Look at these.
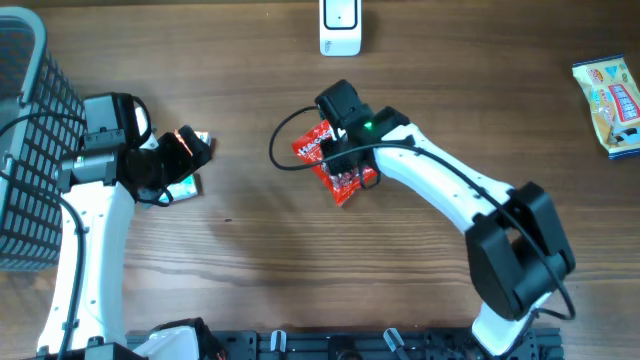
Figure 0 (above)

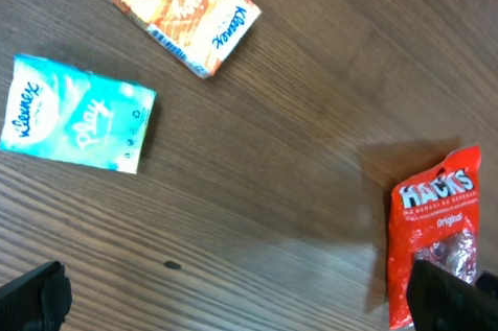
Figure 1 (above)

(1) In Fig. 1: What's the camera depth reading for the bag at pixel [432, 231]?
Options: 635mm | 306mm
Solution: 306mm
